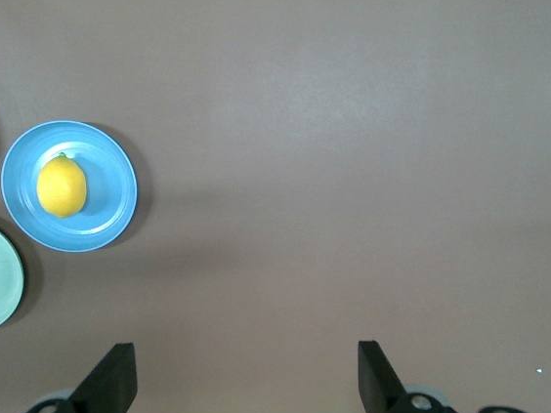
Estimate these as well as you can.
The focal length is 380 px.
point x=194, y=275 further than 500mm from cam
yes

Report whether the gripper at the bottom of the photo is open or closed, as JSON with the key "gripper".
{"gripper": "open"}

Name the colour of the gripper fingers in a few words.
Black

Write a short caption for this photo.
Lemon on a blue plate

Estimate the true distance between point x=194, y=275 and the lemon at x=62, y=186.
239mm

